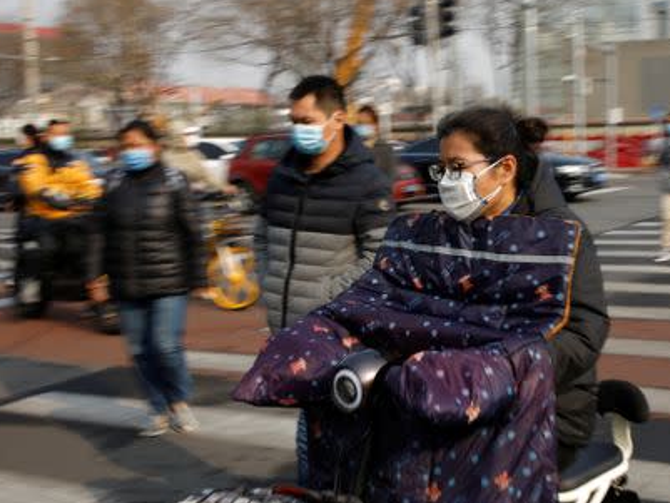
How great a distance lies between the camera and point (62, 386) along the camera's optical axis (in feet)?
28.7

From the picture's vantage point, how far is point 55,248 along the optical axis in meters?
11.7

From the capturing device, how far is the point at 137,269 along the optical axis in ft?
22.1

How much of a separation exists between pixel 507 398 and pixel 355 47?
42.9 metres

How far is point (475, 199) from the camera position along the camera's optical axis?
334 cm

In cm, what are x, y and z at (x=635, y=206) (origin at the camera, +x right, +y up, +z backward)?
(624, 94, -2319)

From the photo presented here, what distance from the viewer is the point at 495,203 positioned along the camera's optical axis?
135 inches

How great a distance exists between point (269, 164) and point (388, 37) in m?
21.2

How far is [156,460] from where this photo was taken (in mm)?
6559

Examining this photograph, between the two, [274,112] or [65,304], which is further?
[274,112]

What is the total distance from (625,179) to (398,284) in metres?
33.8

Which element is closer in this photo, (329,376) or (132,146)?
(329,376)

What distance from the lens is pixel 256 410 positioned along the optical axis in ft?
24.6

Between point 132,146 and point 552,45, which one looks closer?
point 132,146

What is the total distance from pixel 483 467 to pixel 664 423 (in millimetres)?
4303

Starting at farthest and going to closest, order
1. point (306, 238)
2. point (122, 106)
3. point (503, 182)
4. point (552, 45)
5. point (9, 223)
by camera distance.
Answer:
1. point (552, 45)
2. point (122, 106)
3. point (9, 223)
4. point (306, 238)
5. point (503, 182)

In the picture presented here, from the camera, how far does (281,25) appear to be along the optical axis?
147 feet

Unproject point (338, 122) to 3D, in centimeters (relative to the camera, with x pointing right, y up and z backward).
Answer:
(2, 59, -524)

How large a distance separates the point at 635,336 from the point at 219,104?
5266cm

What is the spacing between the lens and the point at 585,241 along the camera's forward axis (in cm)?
327

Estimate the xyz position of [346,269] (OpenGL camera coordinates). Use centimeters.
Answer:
(6, -8, -523)

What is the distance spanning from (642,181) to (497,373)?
32799 mm

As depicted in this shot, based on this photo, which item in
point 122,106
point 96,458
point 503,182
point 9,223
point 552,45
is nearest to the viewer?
point 503,182
